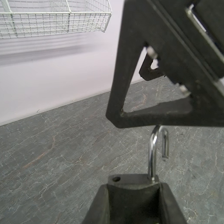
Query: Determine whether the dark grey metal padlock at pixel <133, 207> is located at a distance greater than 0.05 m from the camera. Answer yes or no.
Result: Yes.
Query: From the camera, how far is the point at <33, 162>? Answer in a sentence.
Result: The camera is separated from the point at <33, 162> by 0.413 m.
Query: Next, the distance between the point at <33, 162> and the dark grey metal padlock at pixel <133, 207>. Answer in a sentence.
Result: distance from the point at <33, 162> to the dark grey metal padlock at pixel <133, 207> is roughly 0.398 m
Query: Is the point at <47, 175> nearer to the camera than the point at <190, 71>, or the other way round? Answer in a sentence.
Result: Comparing the point at <190, 71> with the point at <47, 175>, the nearer to the camera is the point at <190, 71>.
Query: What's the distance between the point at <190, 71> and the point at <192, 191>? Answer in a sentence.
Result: The straight-line distance between the point at <190, 71> and the point at <192, 191> is 0.374 m.
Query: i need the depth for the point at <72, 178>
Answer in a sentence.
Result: In camera coordinates, the point at <72, 178> has a depth of 0.373 m.
